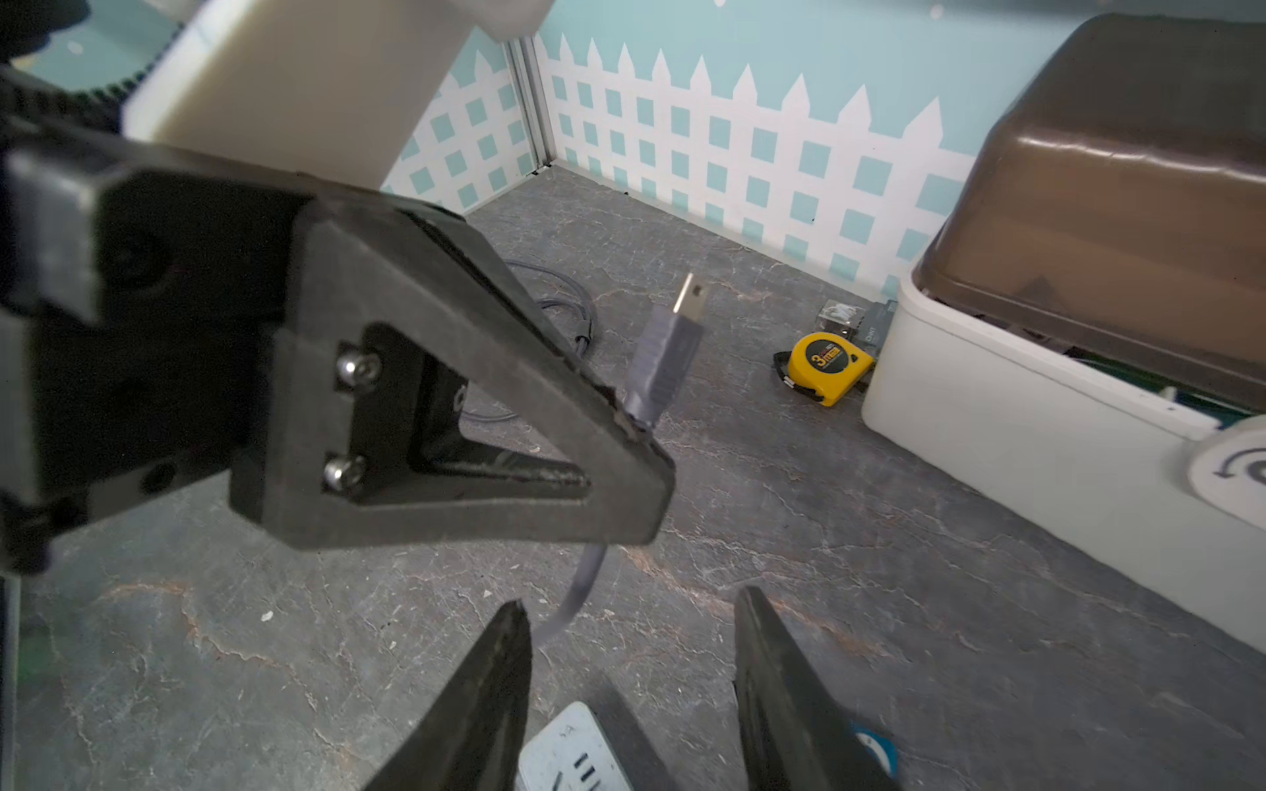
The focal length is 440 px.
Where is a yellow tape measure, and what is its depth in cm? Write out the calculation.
Pixel: (824, 366)
Opposite edges: (802, 392), (839, 336)
Apparent size = √((839 − 802)² + (392 − 336)²) = 67 px
Actual size ≈ 6.0 cm
Depth = focal length × actual size / apparent size = 440 × 6.0 / 67 = 39.4 cm
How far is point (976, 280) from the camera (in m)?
0.233
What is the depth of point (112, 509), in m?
0.074
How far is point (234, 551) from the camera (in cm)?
36.4
